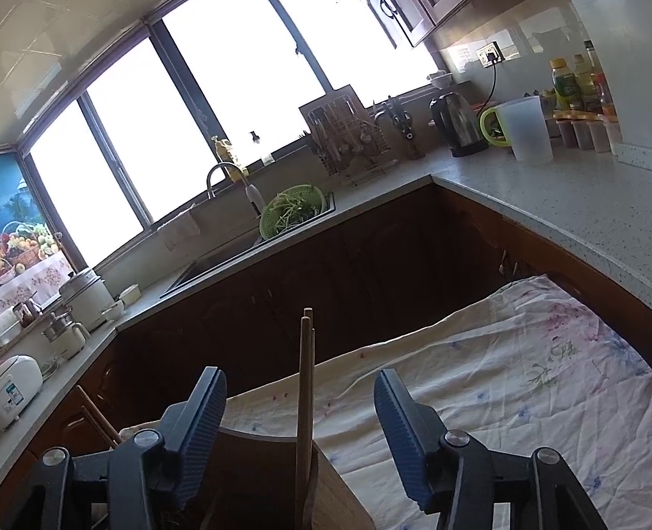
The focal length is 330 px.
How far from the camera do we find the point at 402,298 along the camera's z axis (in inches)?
46.58

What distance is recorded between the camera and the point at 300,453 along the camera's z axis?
168mm

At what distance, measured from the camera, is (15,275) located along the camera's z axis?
4.313 feet

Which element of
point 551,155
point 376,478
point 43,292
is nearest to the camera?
point 376,478

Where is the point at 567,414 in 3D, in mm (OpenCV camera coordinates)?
(229, 131, 224)

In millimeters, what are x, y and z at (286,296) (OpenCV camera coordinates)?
(-141, 114, 1185)

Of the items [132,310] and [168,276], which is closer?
[132,310]

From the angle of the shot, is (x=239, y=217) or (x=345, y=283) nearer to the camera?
(x=345, y=283)

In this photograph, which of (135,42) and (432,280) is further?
(135,42)

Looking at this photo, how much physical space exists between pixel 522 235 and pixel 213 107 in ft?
5.450

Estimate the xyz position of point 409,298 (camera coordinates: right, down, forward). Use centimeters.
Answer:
(30.4, 11.9, 118.3)

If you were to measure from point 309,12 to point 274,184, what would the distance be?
3.371 feet

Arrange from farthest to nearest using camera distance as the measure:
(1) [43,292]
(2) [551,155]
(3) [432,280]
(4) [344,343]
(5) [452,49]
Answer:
(1) [43,292], (5) [452,49], (4) [344,343], (3) [432,280], (2) [551,155]

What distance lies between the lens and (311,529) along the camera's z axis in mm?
129

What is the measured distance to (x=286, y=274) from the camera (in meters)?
1.154

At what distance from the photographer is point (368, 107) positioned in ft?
4.748

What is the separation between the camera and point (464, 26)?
0.975 metres

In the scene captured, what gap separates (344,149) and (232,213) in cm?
64.7

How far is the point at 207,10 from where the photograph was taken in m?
1.407

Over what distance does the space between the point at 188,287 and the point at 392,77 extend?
144.3 centimetres

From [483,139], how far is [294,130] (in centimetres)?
98.8

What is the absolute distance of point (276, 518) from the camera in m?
0.174

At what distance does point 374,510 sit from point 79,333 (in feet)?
5.038
